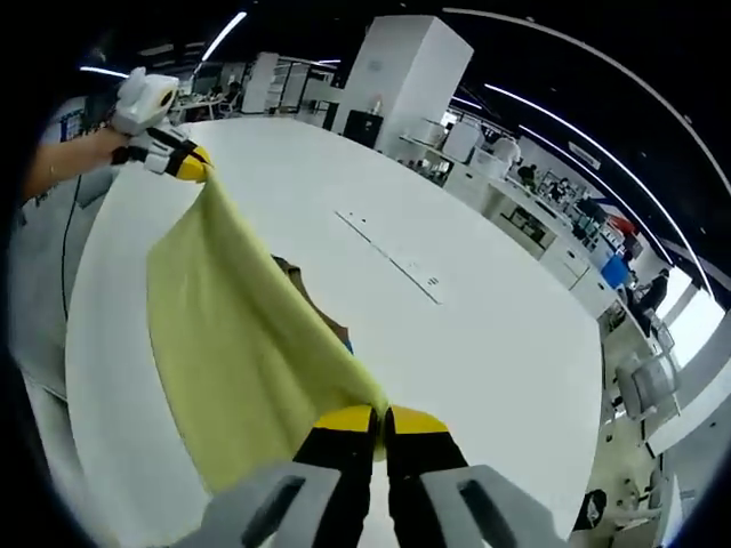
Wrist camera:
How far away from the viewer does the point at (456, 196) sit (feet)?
6.9
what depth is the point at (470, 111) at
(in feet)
15.7
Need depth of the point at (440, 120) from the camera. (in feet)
8.4
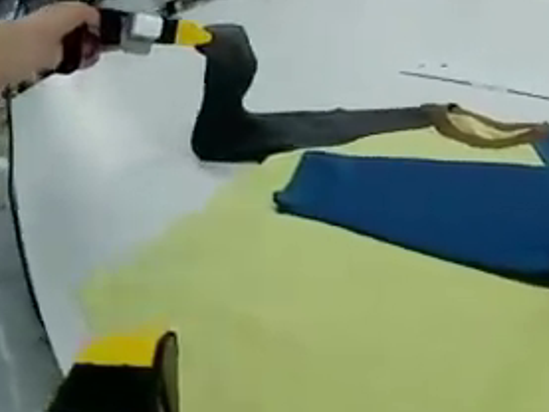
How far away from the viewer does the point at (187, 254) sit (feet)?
1.3
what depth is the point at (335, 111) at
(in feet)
1.7
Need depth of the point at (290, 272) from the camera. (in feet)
1.1
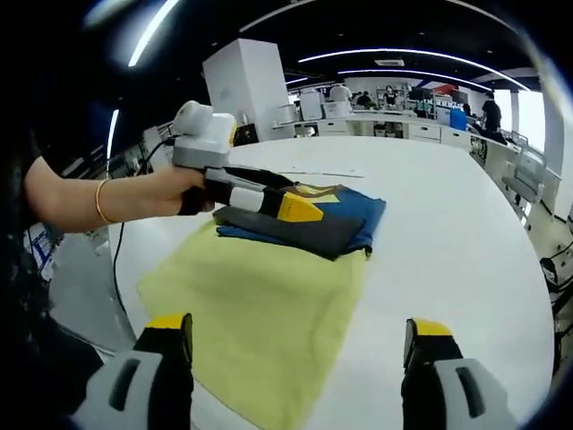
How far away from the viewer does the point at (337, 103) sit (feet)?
6.3
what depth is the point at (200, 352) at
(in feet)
0.5
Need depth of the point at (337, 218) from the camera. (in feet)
1.0
